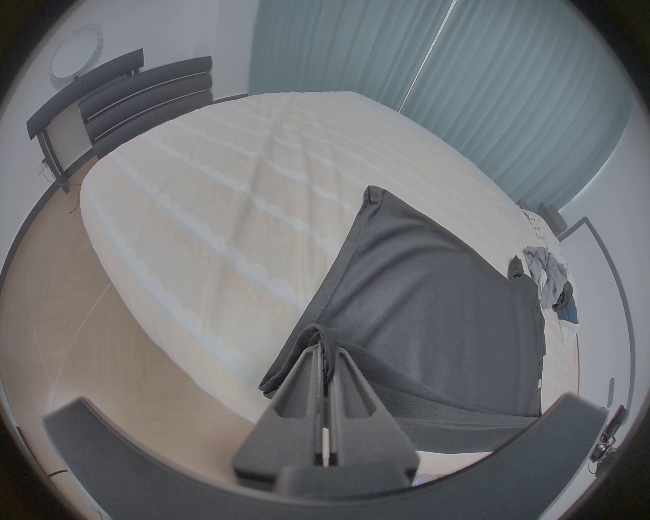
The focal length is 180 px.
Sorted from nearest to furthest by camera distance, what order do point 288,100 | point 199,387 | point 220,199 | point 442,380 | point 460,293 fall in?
point 199,387 → point 442,380 → point 220,199 → point 460,293 → point 288,100

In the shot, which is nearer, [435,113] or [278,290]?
[278,290]

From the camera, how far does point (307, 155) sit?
288 mm

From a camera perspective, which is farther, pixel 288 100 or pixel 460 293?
pixel 288 100

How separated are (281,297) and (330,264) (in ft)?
0.212

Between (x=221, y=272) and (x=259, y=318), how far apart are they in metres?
0.058

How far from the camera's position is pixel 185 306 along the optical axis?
0.134 m

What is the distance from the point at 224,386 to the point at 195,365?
0.032 metres

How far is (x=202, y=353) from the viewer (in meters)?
0.124

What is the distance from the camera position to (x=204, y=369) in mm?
120

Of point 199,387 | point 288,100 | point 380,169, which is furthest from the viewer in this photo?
point 288,100

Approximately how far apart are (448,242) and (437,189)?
197 mm

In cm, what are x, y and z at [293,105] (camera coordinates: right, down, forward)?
(-9.7, -49.2, 44.2)

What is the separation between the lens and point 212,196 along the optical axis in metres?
0.195

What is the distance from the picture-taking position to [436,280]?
0.217 meters

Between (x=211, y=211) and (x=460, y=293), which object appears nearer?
(x=211, y=211)

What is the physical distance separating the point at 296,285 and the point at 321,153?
0.264 meters

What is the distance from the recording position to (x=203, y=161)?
22.3 centimetres

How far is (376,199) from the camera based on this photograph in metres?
0.257

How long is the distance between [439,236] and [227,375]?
34.2cm

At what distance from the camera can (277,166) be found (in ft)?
0.829

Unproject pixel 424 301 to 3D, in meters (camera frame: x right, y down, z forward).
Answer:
(0.123, 0.051, 0.195)

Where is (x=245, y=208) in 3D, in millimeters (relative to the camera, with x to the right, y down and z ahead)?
(-95, -64, 200)
